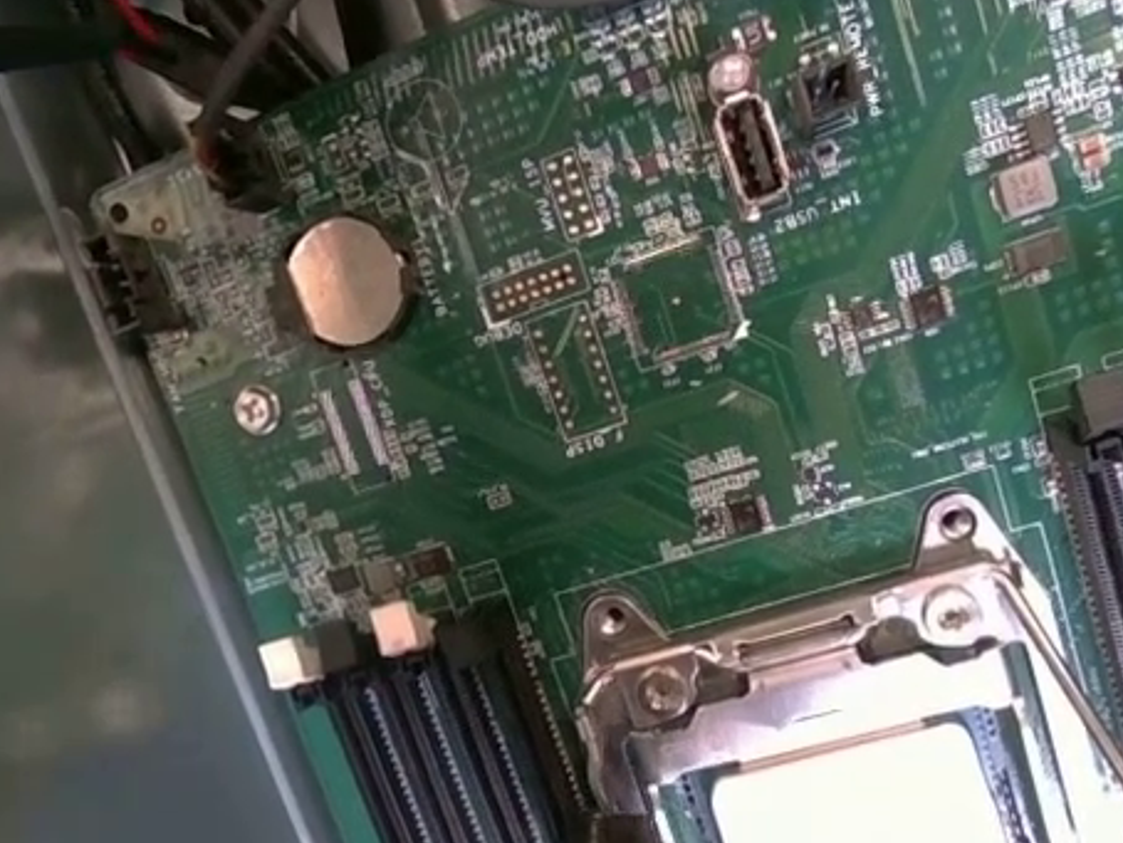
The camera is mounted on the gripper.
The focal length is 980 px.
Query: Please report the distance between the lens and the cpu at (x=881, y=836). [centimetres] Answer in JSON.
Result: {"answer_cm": 15.7}
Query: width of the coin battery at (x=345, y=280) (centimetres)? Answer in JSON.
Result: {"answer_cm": 1.9}
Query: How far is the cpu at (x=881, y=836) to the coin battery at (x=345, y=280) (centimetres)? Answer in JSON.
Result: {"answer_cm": 12.5}
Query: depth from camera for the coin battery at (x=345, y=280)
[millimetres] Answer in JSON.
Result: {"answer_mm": 156}
